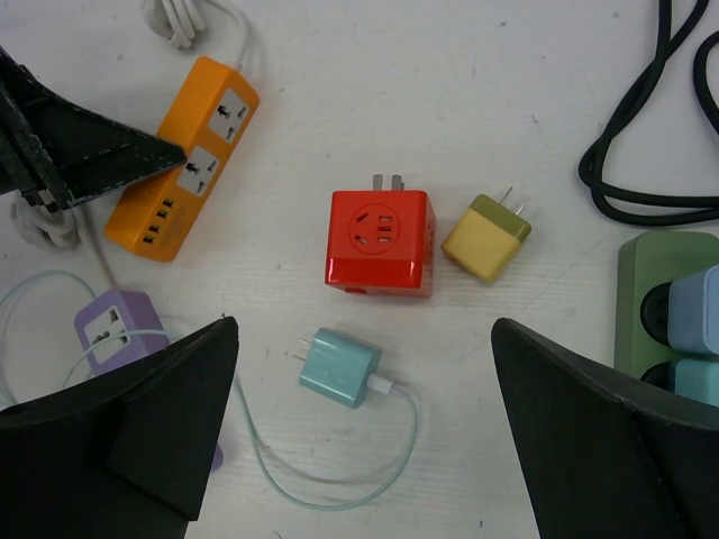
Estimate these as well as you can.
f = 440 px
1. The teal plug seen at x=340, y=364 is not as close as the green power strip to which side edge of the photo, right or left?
right
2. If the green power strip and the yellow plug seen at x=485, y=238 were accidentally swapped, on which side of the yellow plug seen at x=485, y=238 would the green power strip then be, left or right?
left
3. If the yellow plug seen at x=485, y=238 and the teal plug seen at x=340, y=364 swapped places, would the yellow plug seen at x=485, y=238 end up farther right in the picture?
no
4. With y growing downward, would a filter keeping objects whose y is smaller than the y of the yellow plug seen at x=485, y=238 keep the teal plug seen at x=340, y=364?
no
